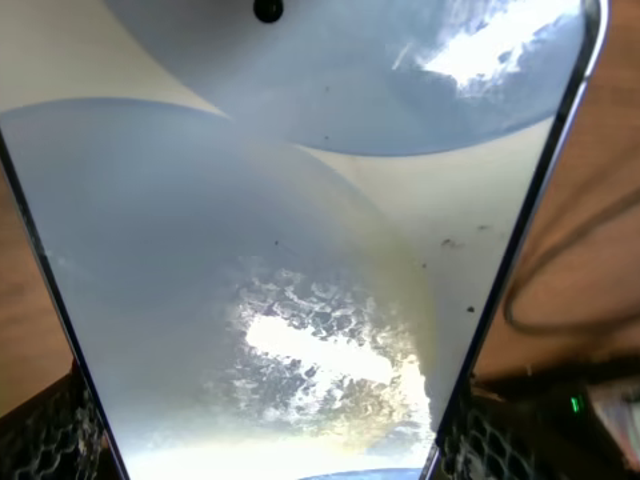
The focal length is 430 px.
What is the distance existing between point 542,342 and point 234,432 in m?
0.36

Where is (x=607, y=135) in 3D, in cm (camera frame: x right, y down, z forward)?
(12.5, -4.6, 20.0)

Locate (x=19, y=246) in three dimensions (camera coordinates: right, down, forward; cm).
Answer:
(-11.3, 0.2, 15.2)

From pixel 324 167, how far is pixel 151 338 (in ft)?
0.14

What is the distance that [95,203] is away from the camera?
6.1 centimetres

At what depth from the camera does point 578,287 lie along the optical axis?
1.048 feet

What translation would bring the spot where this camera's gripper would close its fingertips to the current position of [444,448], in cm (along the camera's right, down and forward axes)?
(3.6, 1.1, 0.1)

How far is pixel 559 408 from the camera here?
40.9 centimetres

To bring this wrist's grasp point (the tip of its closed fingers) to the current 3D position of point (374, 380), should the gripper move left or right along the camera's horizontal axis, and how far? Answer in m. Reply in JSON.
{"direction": "right", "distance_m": 0.020}

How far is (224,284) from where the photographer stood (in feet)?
0.23

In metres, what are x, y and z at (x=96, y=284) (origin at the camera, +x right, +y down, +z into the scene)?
(-0.037, 0.007, 0.068)

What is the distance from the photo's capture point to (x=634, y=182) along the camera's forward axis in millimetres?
235

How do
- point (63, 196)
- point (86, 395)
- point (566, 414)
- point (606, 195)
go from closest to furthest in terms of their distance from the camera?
point (63, 196) < point (86, 395) < point (606, 195) < point (566, 414)

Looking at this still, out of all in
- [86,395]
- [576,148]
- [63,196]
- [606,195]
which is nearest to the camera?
[63,196]

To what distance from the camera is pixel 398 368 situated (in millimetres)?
83

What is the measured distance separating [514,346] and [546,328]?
0.03m

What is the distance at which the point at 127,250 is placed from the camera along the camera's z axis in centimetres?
6.5

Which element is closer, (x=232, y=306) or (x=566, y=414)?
(x=232, y=306)

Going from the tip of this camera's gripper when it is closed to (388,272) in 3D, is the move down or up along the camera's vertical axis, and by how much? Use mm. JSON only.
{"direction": "up", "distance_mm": 29}

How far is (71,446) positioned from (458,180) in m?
0.08

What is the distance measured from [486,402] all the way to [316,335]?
0.03m

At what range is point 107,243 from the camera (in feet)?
0.21

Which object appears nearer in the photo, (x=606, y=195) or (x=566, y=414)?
(x=606, y=195)

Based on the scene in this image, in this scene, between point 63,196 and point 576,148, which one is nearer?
point 63,196

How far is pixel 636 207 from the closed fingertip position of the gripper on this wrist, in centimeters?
25.1

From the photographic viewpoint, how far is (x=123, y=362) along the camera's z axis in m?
0.08

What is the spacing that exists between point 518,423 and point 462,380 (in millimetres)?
14
